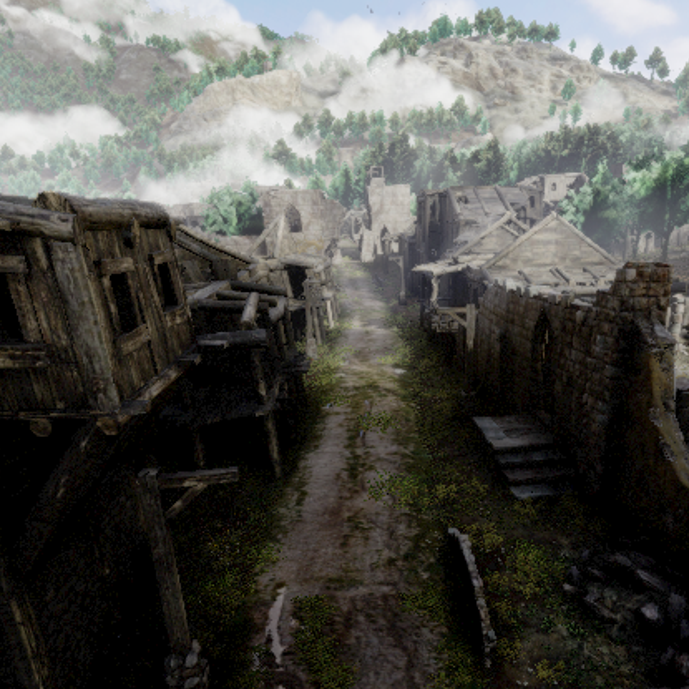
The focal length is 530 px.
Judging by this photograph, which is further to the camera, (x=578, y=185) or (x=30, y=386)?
(x=578, y=185)

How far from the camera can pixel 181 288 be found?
1231cm

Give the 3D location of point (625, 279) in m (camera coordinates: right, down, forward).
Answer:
(7.02, -1.59, 12.96)

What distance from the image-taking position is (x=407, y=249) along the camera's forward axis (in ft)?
214

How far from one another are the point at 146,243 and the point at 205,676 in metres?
8.19

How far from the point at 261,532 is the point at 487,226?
33749mm

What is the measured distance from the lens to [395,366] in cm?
3023

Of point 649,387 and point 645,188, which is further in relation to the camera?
point 645,188

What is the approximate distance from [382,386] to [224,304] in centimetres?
1004

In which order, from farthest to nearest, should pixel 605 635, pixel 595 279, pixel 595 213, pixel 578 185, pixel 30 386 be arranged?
pixel 578 185 > pixel 595 213 > pixel 595 279 > pixel 605 635 > pixel 30 386

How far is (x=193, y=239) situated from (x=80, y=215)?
2566 cm

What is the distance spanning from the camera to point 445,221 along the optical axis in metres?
54.2

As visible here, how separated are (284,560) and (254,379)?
20.1 ft

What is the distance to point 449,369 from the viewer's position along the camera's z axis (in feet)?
97.2

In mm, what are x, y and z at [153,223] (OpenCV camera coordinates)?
(-3639, -2274, 10983)

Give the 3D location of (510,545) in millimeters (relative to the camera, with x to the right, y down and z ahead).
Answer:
(4409, 5332, 13259)

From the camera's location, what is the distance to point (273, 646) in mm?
10416

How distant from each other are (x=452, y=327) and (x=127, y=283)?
82.4 ft

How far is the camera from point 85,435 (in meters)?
8.10

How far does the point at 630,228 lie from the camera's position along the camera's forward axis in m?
48.6

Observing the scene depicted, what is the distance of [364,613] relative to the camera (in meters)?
11.1

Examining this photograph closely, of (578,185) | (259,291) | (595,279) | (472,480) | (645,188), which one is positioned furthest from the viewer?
(578,185)

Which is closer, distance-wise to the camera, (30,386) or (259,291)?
(30,386)
